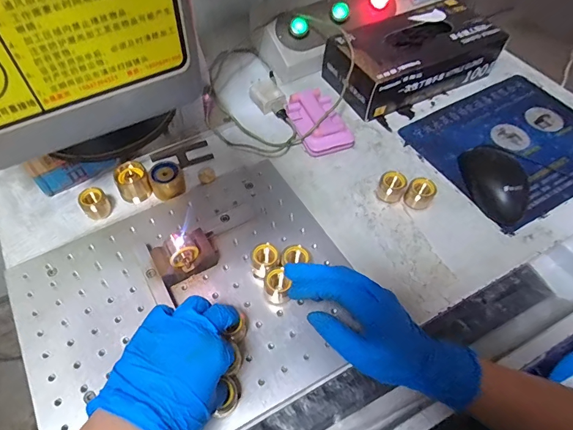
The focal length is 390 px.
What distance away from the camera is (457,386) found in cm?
33.8

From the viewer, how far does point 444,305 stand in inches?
16.61

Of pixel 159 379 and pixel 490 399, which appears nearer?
pixel 159 379

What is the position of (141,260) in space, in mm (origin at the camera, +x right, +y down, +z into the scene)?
(-159, 50, 407)

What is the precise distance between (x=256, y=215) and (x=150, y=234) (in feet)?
0.42

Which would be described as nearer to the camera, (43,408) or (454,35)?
(43,408)

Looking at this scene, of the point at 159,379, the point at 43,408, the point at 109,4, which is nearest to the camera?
the point at 109,4

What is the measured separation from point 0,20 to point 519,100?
658mm

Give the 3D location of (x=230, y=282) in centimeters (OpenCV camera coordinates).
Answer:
(-6.2, 7.4, 41.3)

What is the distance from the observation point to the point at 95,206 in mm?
448

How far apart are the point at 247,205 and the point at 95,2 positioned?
351 mm

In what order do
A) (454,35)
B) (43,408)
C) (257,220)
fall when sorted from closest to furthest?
(43,408) → (257,220) → (454,35)

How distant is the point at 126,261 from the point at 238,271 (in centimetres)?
12.7

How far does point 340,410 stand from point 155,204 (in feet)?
1.04

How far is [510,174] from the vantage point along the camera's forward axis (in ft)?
1.62

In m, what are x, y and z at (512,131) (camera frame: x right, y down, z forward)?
(0.302, -0.111, 0.571)

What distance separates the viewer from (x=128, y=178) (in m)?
0.46

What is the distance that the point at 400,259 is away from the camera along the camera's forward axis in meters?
0.45

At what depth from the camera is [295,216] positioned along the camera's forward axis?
1.549ft

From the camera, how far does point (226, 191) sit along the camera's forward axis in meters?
0.48

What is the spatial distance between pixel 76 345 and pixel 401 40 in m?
0.56

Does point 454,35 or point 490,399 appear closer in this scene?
point 490,399

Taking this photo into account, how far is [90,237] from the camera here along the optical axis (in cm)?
43.5
